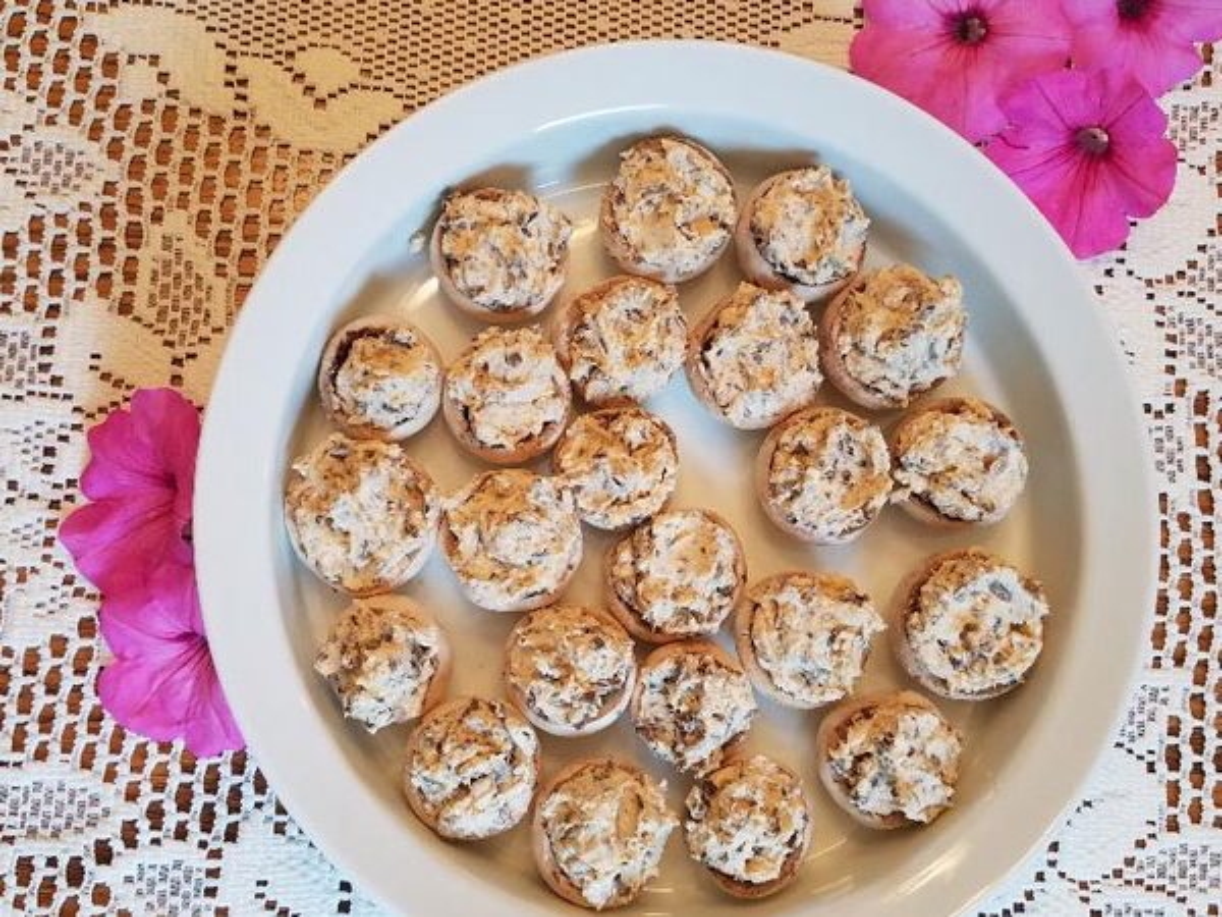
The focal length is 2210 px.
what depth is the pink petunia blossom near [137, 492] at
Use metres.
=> Maybe 0.652 m.
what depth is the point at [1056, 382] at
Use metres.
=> Maybe 0.650 m.
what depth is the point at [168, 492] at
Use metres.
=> Maybe 0.655 m.
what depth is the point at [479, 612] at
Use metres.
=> Maybe 0.658 m.
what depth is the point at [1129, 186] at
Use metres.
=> Maybe 0.668 m.
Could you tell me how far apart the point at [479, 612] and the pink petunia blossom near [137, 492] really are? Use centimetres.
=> They're about 10.7 cm apart.
